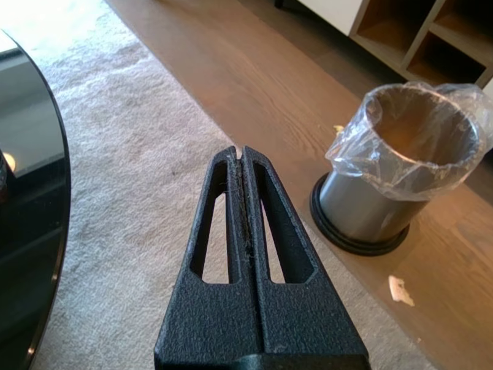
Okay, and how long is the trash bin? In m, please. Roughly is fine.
0.41
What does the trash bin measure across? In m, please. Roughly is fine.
0.19
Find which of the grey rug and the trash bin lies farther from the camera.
grey rug
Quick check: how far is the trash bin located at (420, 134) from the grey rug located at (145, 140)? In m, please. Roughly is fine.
0.63
